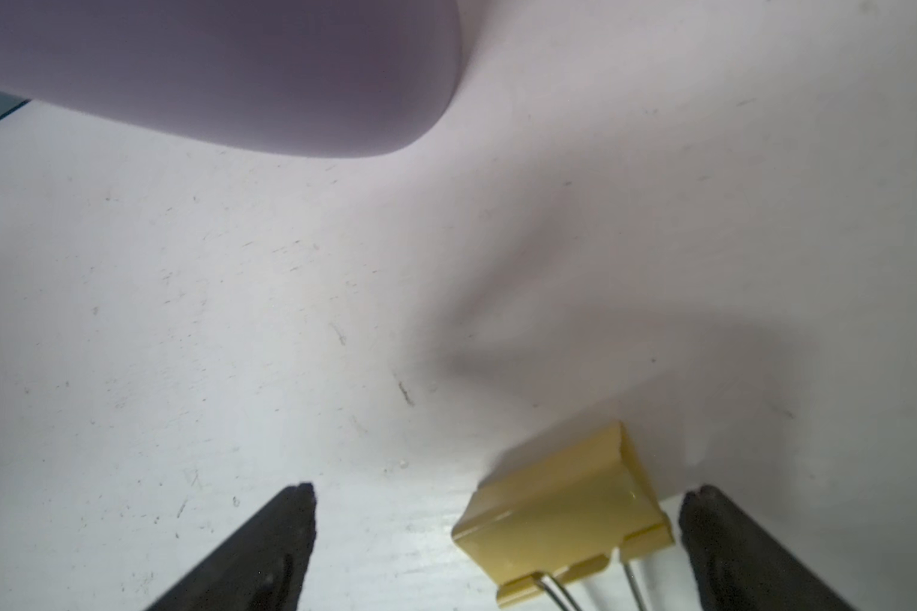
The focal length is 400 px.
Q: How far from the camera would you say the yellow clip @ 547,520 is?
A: 4.1 in.
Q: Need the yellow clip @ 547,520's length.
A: 2.0 in.
